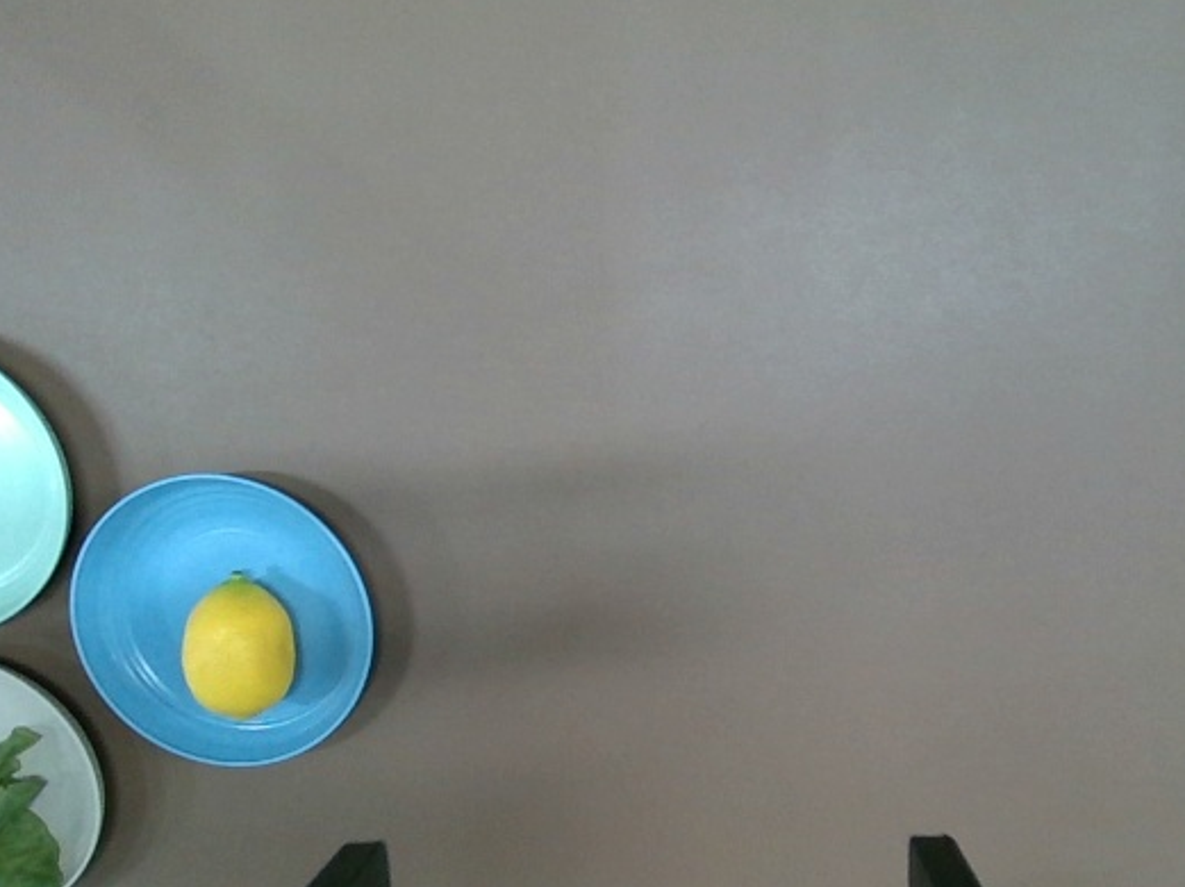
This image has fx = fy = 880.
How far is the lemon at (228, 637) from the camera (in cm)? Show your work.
True size: about 7.7 cm
Opposite edges: (201, 599), (274, 701)
Apparent size = sqrt((274 - 201)^2 + (701 - 599)^2) = 125 px
Depth = focal length * true size / apparent size = 880 * 7.7 / 125 = 54.2 cm
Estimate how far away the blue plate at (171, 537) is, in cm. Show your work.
True size: about 19.7 cm
Opposite edges: (73, 620), (371, 620)
Apparent size = 371 - 73 = 298 px
Depth = focal length * true size / apparent size = 880 * 19.7 / 298 = 58.2 cm
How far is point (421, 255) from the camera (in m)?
0.545
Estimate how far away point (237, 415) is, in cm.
56.6
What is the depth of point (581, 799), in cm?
61.4
